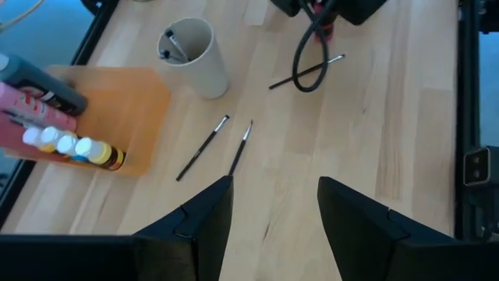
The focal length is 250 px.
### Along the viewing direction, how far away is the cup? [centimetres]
37.0

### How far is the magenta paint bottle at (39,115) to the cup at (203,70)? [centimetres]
31.1

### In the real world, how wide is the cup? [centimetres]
6.8

